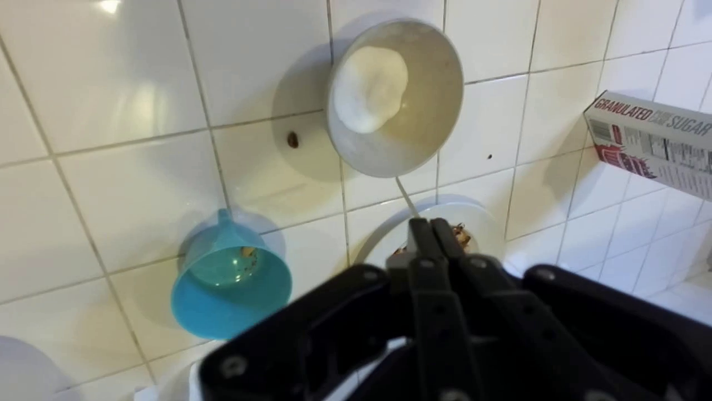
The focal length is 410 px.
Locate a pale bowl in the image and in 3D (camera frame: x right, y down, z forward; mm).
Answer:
(428, 116), at (64, -77, 370)

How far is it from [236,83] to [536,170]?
376 millimetres

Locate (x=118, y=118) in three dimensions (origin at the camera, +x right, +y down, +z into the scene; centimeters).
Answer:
(-17.8, -6.2, 30.5)

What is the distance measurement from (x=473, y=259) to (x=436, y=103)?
0.843ft

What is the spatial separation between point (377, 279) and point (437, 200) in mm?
361

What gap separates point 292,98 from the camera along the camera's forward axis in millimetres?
350

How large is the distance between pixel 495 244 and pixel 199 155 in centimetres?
36.1

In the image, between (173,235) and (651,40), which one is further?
(651,40)

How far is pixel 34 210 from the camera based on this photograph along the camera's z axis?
12.17 inches

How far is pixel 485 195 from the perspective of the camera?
49.6cm

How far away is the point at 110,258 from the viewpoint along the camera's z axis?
13.68 inches

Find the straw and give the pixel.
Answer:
[406,196]

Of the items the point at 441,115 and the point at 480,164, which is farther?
the point at 480,164

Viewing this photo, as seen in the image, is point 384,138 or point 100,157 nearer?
point 100,157

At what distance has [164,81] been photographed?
30.6cm

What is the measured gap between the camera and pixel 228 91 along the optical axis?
0.327 metres

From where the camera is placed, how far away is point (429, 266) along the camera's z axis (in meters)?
0.126

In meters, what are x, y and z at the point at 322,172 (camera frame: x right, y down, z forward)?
(-0.034, -0.028, 0.393)

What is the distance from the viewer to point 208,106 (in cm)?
32.6
